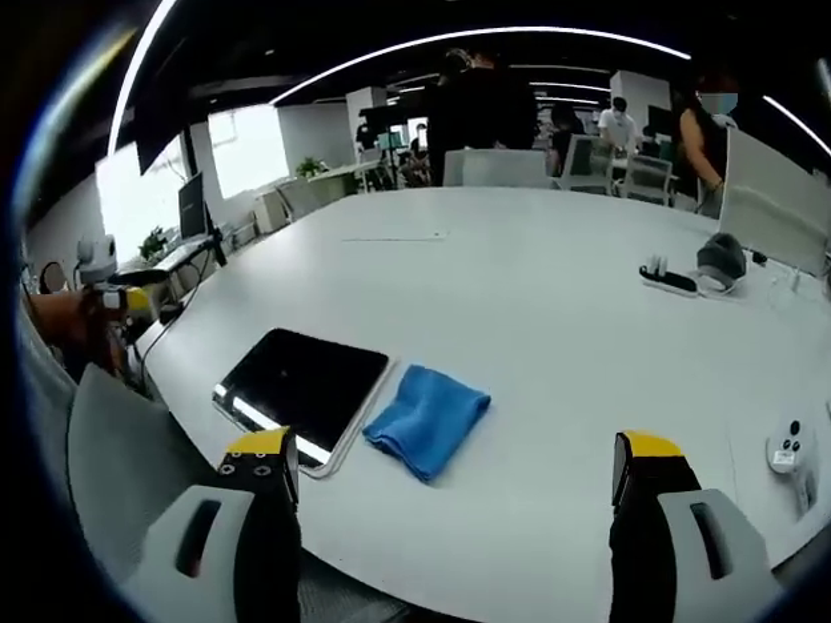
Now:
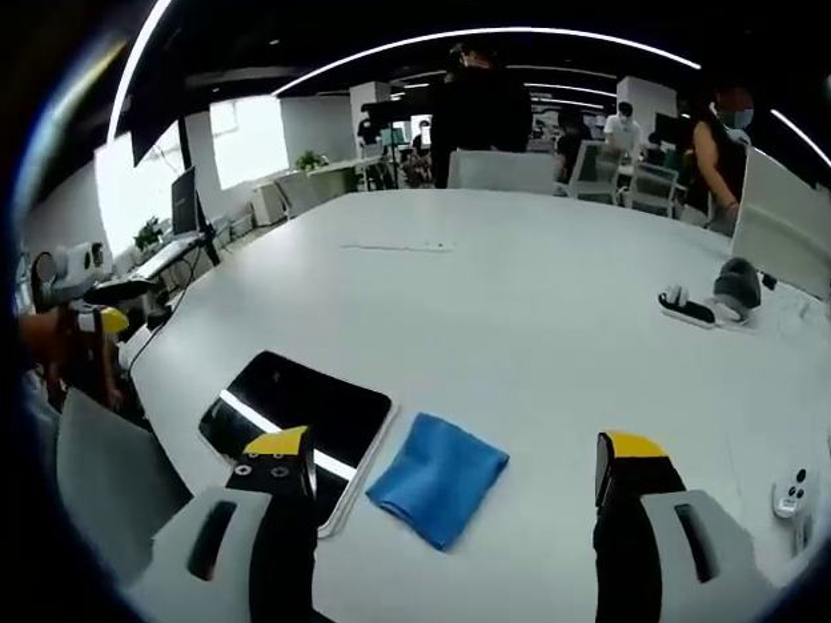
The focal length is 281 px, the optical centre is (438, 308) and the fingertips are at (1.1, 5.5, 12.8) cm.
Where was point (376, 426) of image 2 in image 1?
[373, 379]
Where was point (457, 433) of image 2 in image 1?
[444, 380]
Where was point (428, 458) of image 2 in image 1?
[417, 402]
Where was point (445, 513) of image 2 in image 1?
[430, 450]
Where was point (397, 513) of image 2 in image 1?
[390, 447]
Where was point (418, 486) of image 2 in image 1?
[408, 426]
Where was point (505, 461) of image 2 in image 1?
[487, 401]
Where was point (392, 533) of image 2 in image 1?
[383, 468]
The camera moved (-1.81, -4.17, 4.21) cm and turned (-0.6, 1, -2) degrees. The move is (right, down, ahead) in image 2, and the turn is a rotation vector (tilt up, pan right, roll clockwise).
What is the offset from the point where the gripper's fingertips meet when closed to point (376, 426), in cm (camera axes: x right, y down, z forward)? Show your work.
Match in image 1: (373, 379)
Lens distortion: too large to triangulate
Depth by eye ≈ 24.7 cm
Right of the camera ≈ -6.0 cm
Down from the camera ≈ 11.3 cm
From the fingertips = (right, down, depth) - fingertips = (-6.0, 11.3, 24.7) - (1.1, 5.5, 12.8) = (-7.1, 5.8, 11.9) cm
Would the fingertips close on that exact spot? no
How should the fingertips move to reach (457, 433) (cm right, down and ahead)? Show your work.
Match in image 1: (444, 380)
Lens distortion: too large to triangulate
Depth by eye ≈ 22.6 cm
Right of the camera ≈ 1.6 cm
Down from the camera ≈ 10.8 cm
From the fingertips = (right, down, depth) - fingertips = (1.6, 10.8, 22.6) - (1.1, 5.5, 12.8) = (0.5, 5.3, 9.8) cm
Would the fingertips close on that exact spot? no
